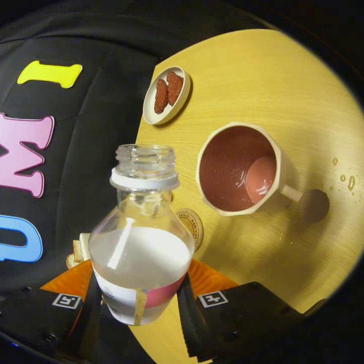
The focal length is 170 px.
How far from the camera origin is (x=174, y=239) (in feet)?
0.276

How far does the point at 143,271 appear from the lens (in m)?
0.073

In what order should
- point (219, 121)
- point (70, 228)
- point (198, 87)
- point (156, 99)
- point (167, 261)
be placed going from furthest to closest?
point (70, 228) → point (156, 99) → point (198, 87) → point (219, 121) → point (167, 261)

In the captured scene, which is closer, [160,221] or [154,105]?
[160,221]

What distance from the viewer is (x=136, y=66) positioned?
1.981ft

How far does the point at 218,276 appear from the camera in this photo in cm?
9.8

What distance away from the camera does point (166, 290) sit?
8.0cm

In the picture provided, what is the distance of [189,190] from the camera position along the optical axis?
324 mm

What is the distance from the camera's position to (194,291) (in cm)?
8.0

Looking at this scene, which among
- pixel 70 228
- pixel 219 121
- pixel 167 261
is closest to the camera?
pixel 167 261

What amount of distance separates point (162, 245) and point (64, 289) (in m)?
0.072

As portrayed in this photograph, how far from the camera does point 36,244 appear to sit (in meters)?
0.448

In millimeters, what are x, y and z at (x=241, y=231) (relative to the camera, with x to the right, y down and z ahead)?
(90, 78, 218)

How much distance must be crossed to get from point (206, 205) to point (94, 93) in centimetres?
64.9

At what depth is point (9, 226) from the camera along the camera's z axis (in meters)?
0.369

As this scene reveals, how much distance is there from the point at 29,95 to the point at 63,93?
0.521ft

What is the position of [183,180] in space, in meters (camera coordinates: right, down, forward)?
(0.003, -0.003, 0.344)

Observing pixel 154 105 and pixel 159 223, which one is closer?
pixel 159 223

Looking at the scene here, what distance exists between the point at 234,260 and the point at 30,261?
0.824 meters

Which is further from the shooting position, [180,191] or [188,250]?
[180,191]

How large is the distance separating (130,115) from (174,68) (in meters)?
0.332

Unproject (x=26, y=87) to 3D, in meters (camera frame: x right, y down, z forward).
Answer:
(-0.588, -0.479, 0.328)
